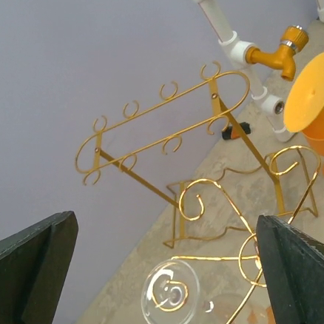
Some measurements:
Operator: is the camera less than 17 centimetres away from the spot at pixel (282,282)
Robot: yes
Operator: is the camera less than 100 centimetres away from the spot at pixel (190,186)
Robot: yes
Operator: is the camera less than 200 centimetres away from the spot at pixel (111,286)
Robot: yes
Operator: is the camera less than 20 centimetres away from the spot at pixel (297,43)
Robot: no
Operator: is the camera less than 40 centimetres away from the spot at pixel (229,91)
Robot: no
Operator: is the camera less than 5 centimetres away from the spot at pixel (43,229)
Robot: no
